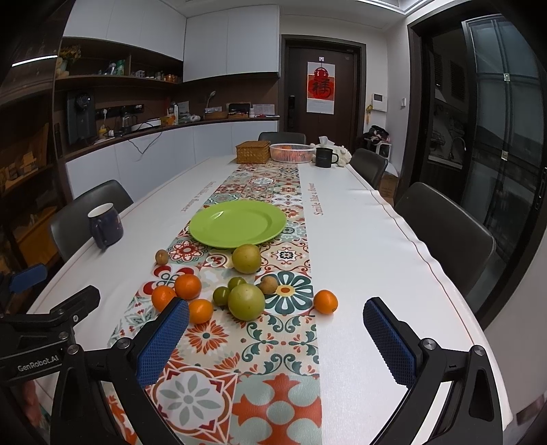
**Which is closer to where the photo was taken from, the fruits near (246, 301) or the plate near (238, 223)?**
the fruits

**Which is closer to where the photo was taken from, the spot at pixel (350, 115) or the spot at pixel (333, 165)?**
the spot at pixel (333, 165)

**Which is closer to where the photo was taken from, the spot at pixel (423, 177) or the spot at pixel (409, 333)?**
the spot at pixel (409, 333)

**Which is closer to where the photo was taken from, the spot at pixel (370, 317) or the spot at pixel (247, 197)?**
the spot at pixel (370, 317)

